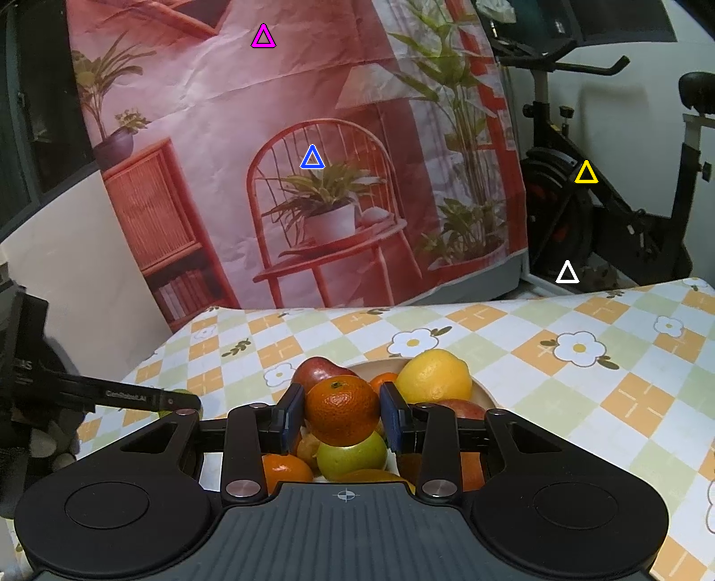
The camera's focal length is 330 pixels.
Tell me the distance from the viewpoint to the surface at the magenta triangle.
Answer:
0.617 m
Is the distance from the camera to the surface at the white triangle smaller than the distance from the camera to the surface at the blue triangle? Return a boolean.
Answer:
false
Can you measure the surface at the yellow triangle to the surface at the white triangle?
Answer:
0.401 m
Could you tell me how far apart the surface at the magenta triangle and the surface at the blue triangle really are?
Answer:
0.378 m
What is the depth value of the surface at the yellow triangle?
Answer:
0.802 m
